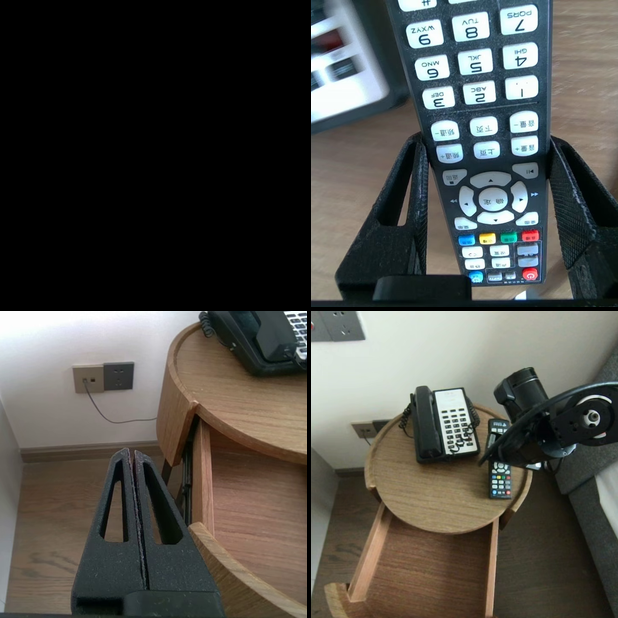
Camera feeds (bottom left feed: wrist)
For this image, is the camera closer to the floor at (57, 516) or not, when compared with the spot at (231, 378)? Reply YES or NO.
NO

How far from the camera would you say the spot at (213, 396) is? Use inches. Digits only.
17.1

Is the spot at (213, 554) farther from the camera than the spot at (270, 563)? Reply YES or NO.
NO

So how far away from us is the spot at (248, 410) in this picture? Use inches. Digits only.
16.6

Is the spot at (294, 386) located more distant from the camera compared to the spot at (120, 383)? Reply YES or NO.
NO

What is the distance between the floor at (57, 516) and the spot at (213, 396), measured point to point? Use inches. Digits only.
25.7

